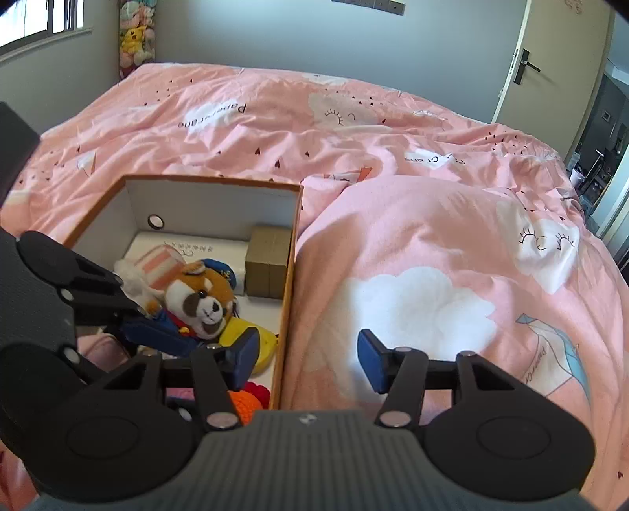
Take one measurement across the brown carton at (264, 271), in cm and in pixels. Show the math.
True span ~ 7.9 cm
Edge pixels: (262, 297), (270, 226)
Apparent span = sqrt((270 - 262)**2 + (297 - 226)**2) = 71 px
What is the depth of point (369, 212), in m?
0.305
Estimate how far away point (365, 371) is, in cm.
11.8
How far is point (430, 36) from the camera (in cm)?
125.2
